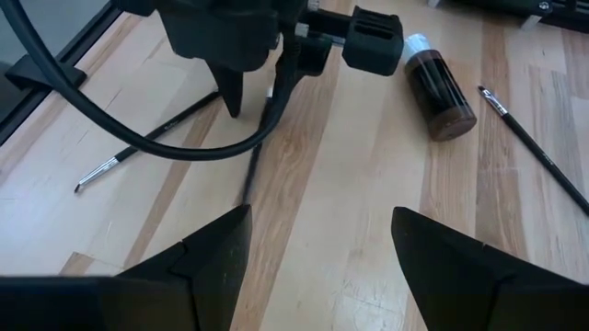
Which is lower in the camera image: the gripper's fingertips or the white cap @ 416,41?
the gripper's fingertips
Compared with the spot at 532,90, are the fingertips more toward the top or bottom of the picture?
bottom
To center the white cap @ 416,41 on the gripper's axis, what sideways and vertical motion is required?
right by 99 millimeters, up by 67 millimeters
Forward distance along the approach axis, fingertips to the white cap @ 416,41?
195 millimeters
